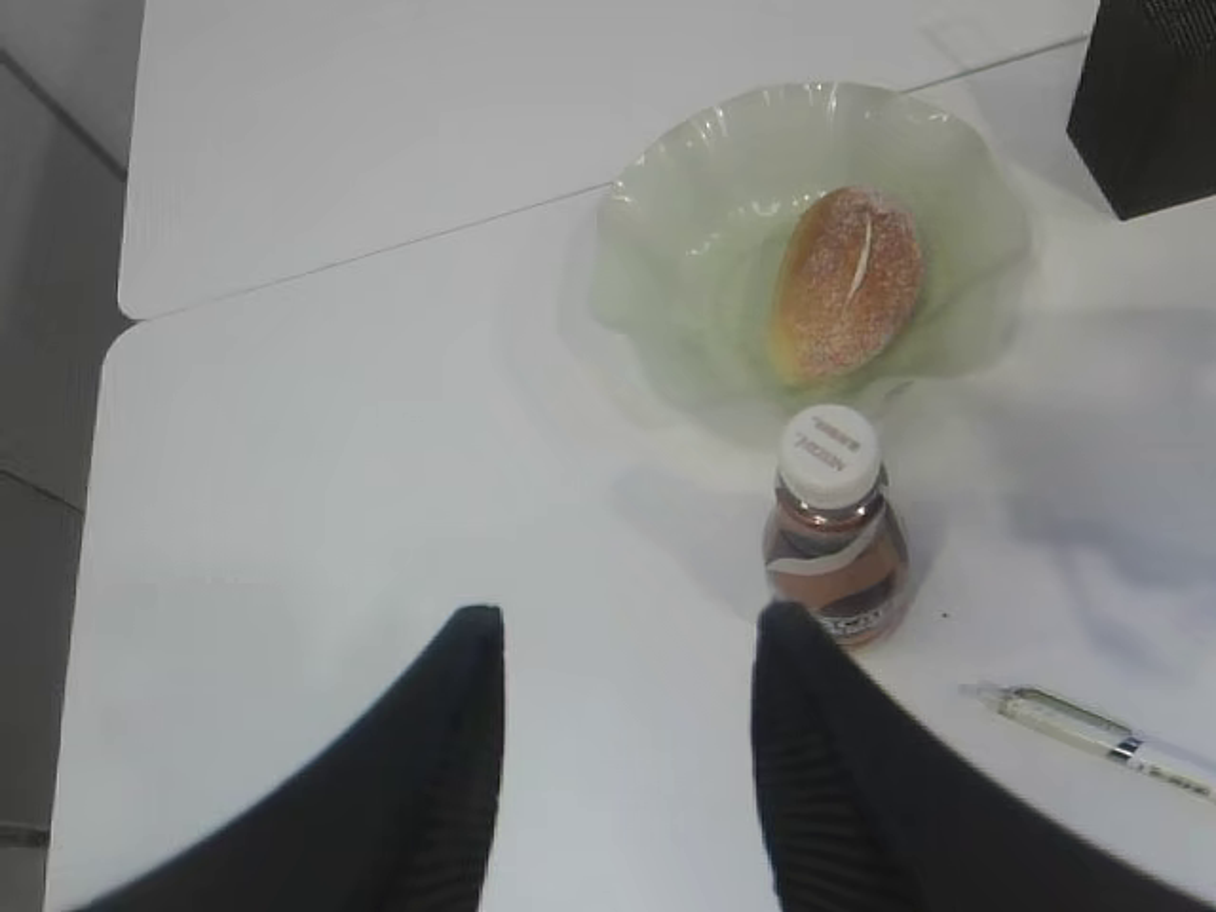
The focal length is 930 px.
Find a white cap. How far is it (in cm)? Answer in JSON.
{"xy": [829, 460], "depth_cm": 29.5}
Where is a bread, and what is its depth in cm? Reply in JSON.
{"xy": [850, 274], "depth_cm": 44.6}
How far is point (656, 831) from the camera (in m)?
0.41
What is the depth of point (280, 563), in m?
0.52
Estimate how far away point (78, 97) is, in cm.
116.7
